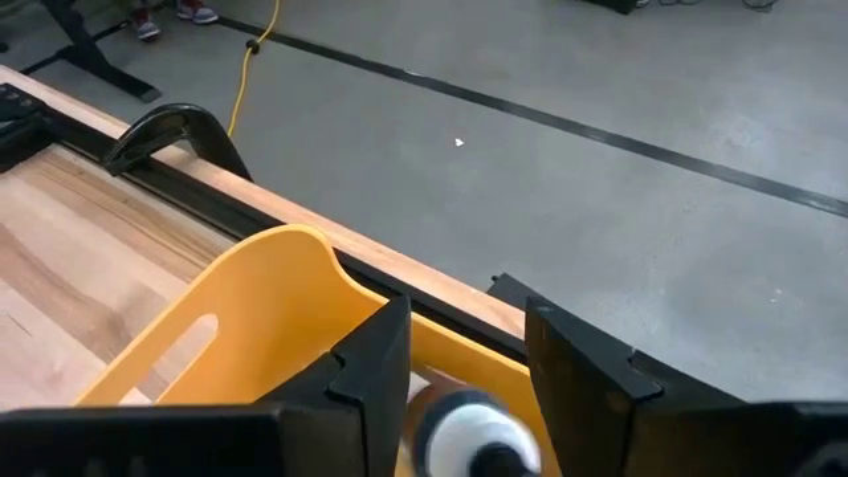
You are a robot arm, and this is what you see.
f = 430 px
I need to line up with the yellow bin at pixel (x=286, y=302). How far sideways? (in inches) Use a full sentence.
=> The arm's lateral step to align the jaws with the yellow bin at pixel (x=286, y=302) is 3.0 in to the left.
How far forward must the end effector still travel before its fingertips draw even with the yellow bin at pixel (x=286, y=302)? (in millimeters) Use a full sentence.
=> The approach depth from the fingertips to the yellow bin at pixel (x=286, y=302) is about 78 mm.
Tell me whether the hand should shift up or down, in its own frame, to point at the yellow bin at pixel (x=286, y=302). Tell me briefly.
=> Move the gripper down.
